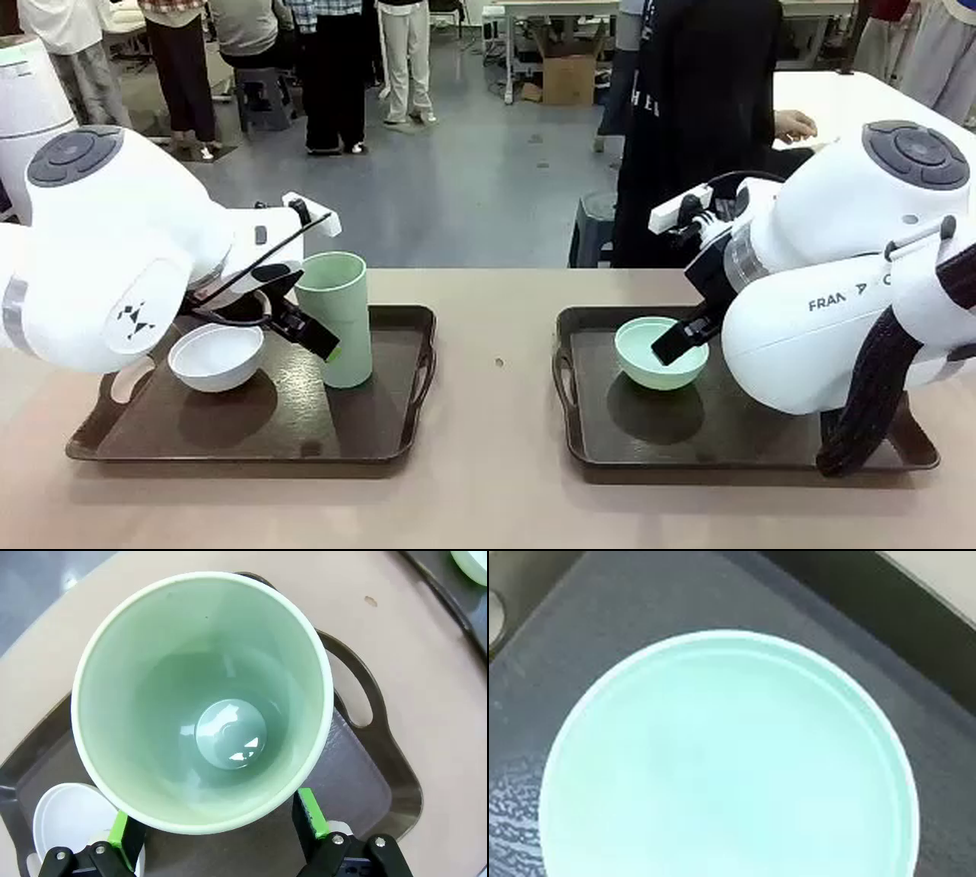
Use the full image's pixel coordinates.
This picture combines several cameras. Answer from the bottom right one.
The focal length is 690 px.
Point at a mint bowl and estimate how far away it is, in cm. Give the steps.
Location: (727, 820)
Edge pixels: (539, 821), (917, 821)
Size in the image = 917 - 539 = 378 px
Physical size ≈ 11.2 cm
Distance = focal length · physical size / size in the image = 690 · 11.2 / 378 = 20.4 cm
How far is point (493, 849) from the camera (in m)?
0.24
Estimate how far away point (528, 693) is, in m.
0.25
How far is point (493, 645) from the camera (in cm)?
24.9
